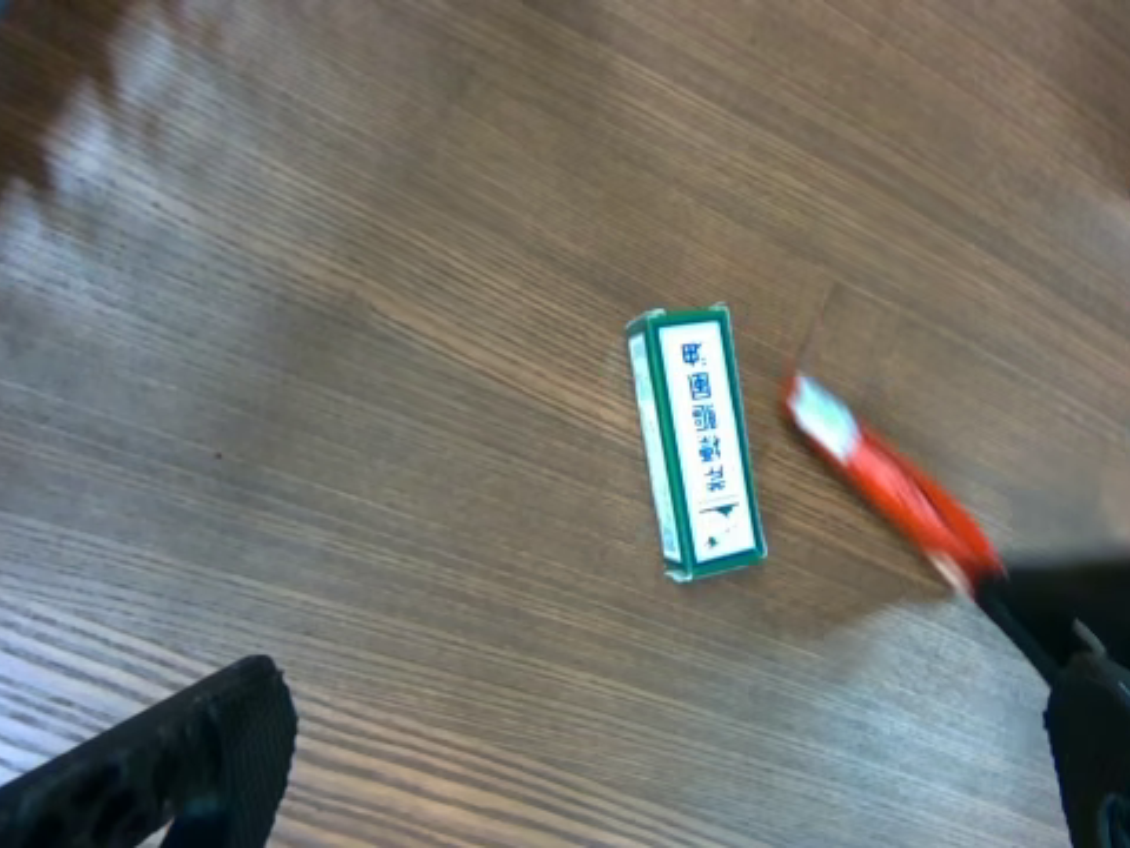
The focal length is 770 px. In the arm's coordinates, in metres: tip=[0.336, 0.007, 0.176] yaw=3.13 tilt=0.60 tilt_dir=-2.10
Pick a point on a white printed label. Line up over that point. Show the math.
White printed label: at (698, 368)
Going straight down, the gripper lands at: (501, 547)
Gap right in the image ≈ 0.064 m
Gap up in the image ≈ 0.065 m
Image right, in the arm's axes = (cos(yaw), sin(yaw)) = (cos(3.13), sin(3.13)) = (-1.000, 0.012)
Image up, in the arm's axes = (-sin(yaw), cos(yaw)) = (-0.012, -1.000)
Move = gap right · image right + gap up · image up = 0.064 · (-1.000, 0.012) + 0.065 · (-0.012, -1.000) = (-0.065, -0.064) m
Target = tip + move = (0.336, 0.007) + (-0.065, -0.064) = (0.271, -0.057) m
Distance to move = √((-0.065)² + (-0.064)²) = 0.091 m
Lined up before the move (within 0.02 m)? 0.091 ≥ 0.02, so no
